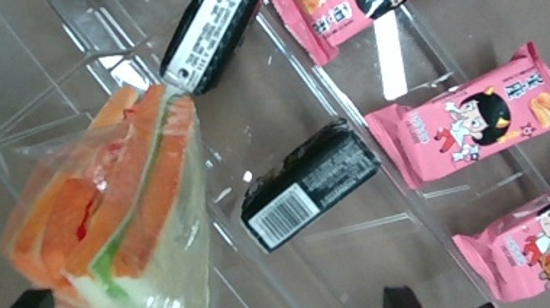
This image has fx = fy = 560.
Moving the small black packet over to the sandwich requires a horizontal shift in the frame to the left.
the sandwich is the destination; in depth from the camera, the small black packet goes closer
